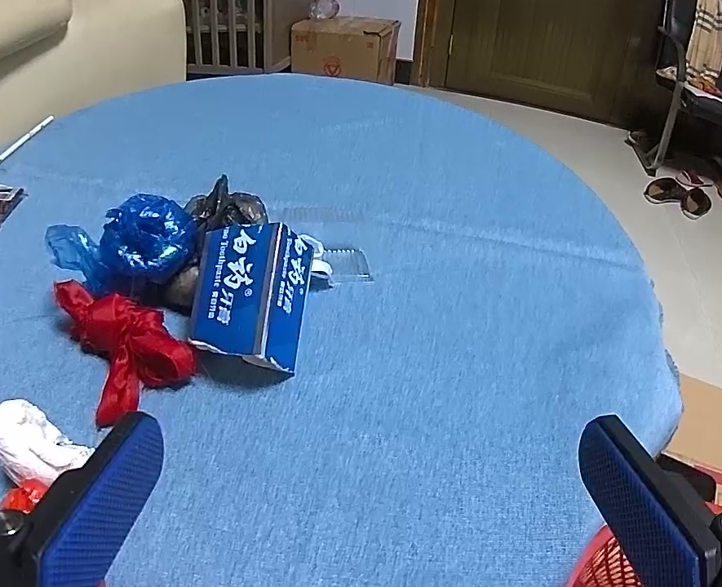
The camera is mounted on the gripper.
In terms of distance to the camera, between pixel (204,183) and pixel (66,413) the larger belongs to pixel (204,183).
Depth comparison of pixel (376,345) and pixel (647,490): the farther is pixel (376,345).
Measured in 3D, the distance from pixel (46,164) to pixel (204,183) is 25.0cm.
Seen from the camera, of pixel (46,164) and pixel (702,314) the further one is pixel (702,314).
Relative to the camera, pixel (406,11) sits at a depth of 234.5cm.
